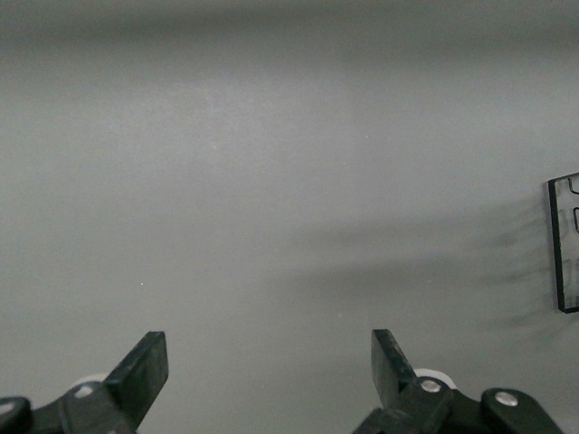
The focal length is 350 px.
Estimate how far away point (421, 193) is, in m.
0.548
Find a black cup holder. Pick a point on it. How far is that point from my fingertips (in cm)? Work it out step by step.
Where the fingertips would meet: pixel (270, 353), depth ≈ 16.4 cm
Black cup holder: pixel (564, 244), depth ≈ 56.4 cm
Forward = object depth - fingertip depth = 56.4 - 16.4 = 40.0 cm
Right of the fingertips ≈ 45.3 cm
Down from the fingertips ≈ -2.4 cm
Straight-line distance = sqrt(forward^2 + right^2 + down^2) = sqrt(40.0^2 + 45.3^2 + (-2.4)^2) = 60.5 cm
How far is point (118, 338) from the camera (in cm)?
58.4
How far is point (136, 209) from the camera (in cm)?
54.8
